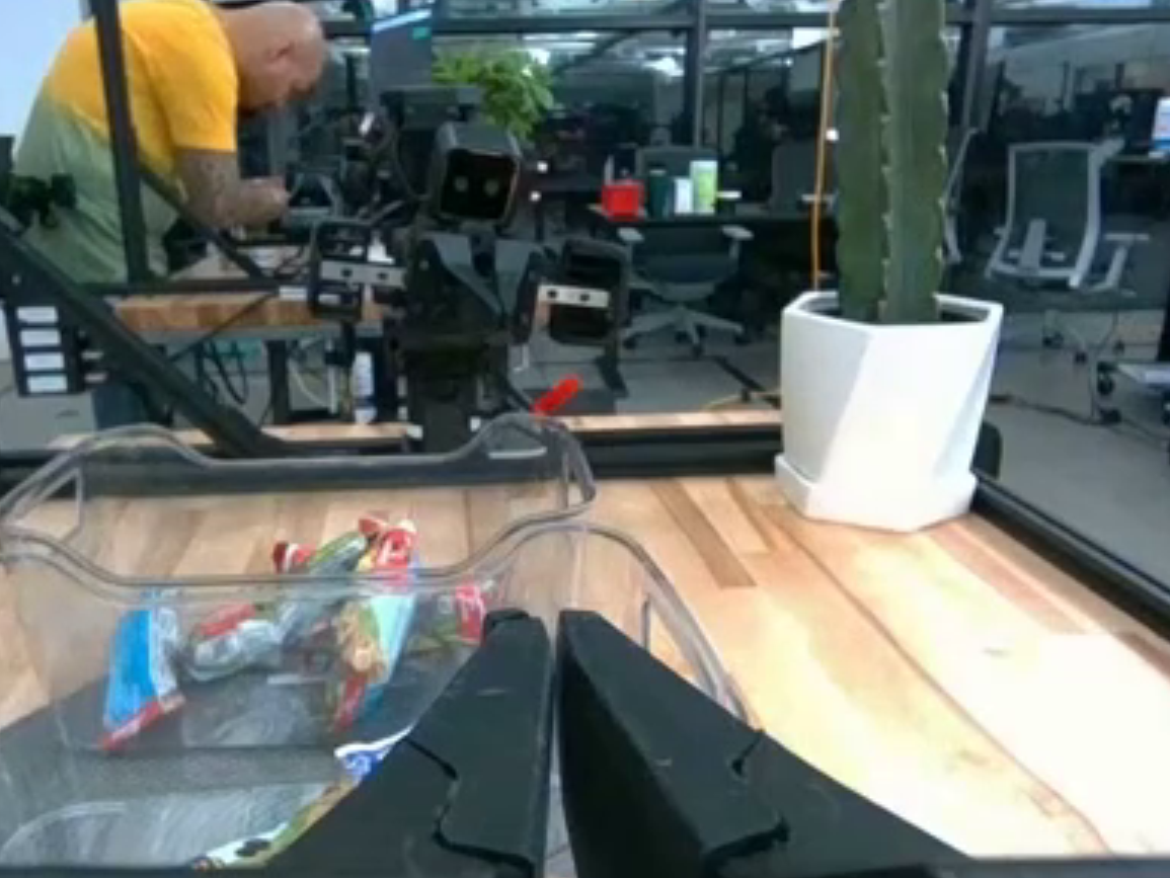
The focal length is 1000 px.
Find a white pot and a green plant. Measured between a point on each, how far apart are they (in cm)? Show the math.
White pot: pixel (888, 384), depth ~ 61.6 cm
Green plant: pixel (894, 10), depth ~ 58.4 cm
Difference in the image plane ~ 21.9 cm
Depth difference = 61.6 - 58.4 = 3.2 cm
Total distance = sqrt(difference in the image plane**2 + depth difference**2) = sqrt(21.9**2 + 3.2**2) = 22.1 cm
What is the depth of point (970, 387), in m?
0.623
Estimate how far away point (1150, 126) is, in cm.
395.1
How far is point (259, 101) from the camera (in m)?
2.159
